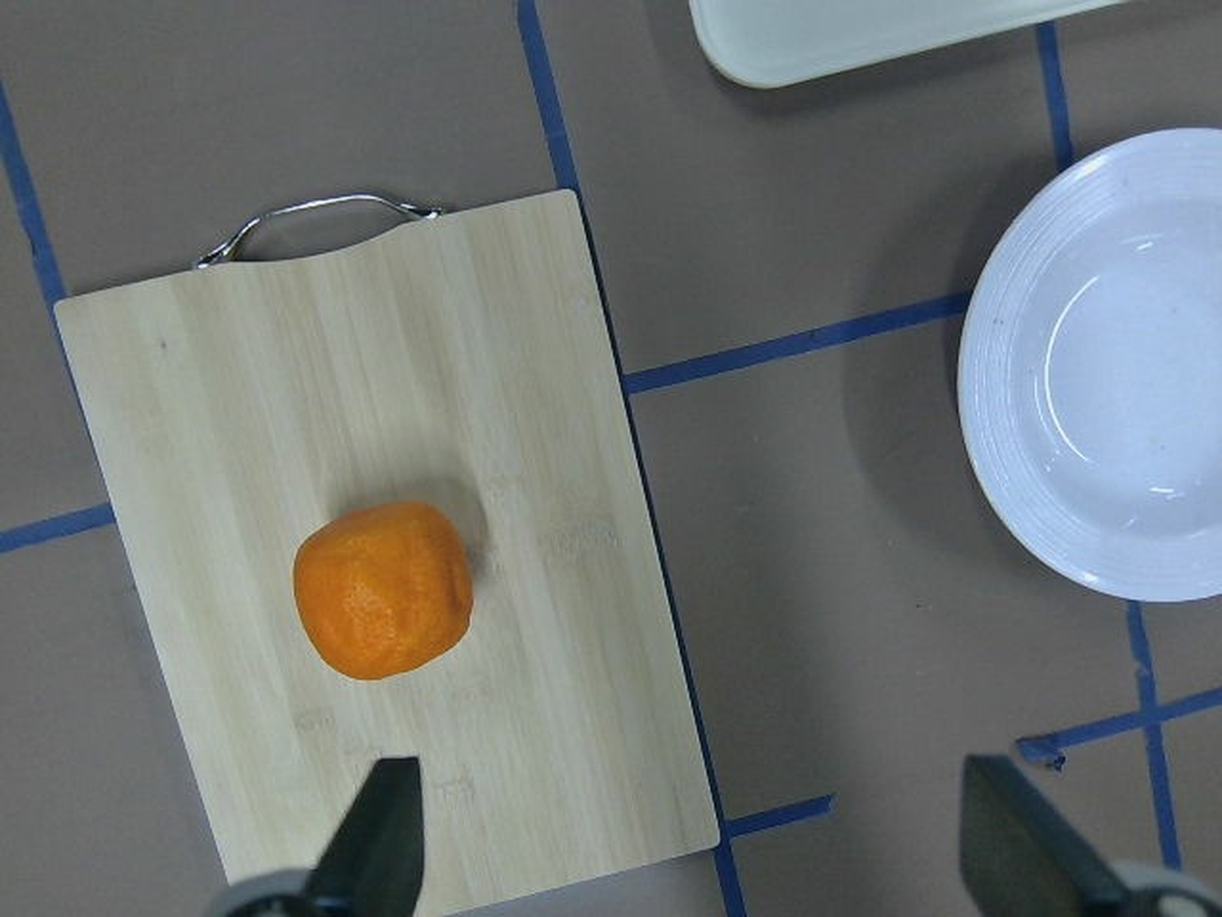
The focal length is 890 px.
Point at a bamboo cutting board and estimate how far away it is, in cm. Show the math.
Pixel: (426, 362)
Edges: (151, 630), (648, 516)
Size in the image = √((648 − 151)² + (630 − 516)²) = 510 px
Real size ≈ 24.3 cm
Depth = focal length × real size ÷ size in the image = 890 × 24.3 ÷ 510 = 42.4 cm
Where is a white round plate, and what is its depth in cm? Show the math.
Pixel: (1093, 333)
Edges: (1090, 157), (1090, 585)
Size in the image = 585 − 157 = 428 px
Real size ≈ 19.9 cm
Depth = focal length × real size ÷ size in the image = 890 × 19.9 ÷ 428 = 41.4 cm
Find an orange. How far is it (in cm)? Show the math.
Pixel: (379, 574)
Edges: (298, 612), (467, 570)
Size in the image = √((467 − 298)² + (612 − 570)²) = 174 px
Real size ≈ 7.0 cm
Depth = focal length × real size ÷ size in the image = 890 × 7.0 ÷ 174 = 35.8 cm
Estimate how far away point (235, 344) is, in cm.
40.8
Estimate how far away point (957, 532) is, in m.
0.451
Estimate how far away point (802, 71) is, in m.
0.411
